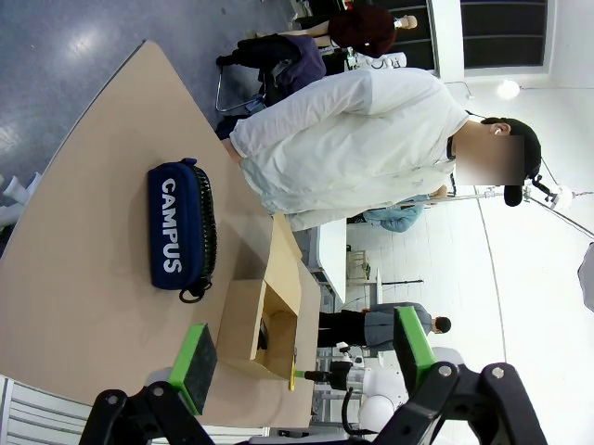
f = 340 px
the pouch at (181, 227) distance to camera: 49.5 centimeters
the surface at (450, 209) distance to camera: 458.8 centimeters
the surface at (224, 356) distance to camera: 64.4 centimeters
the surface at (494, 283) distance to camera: 396.3 centimeters
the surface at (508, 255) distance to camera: 401.4 centimeters
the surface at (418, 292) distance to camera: 429.3 centimeters
